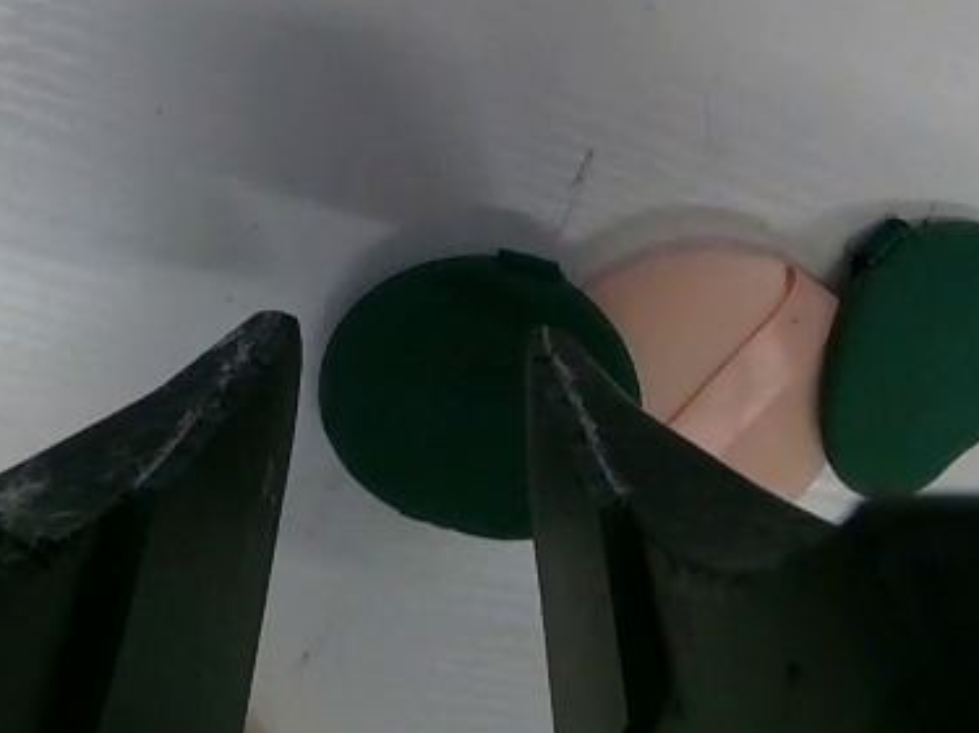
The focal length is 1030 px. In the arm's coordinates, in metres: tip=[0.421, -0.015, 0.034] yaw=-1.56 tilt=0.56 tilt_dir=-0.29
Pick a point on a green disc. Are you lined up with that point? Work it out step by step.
Green disc: at (426, 361)
Spot straight below the gripper: (394, 310)
Error right in the picture ≈ 0.005 m
Error up in the picture ≈ -0.009 m
Picture right, in the arm's axes = (cos(yaw), sin(yaw)) = (cos(-1.56), sin(-1.56)) = (0.011, -1.000)
Picture up, in the arm's axes = (-sin(yaw), cos(yaw)) = (1.000, 0.011)
Move = error right * picture right + error up * picture up = 0.005 * (0.011, -1.000) + (-0.009) * (1.000, 0.011) = (-0.009, -0.005) m
Target = tip + move = (0.421, -0.015) + (-0.009, -0.005) = (0.412, -0.020) m
Distance to move = sqrt((-0.009)^2 + (-0.005)^2) = 0.010 m
Lined up (within 0.02 m)? 0.010 < 0.02, so yes
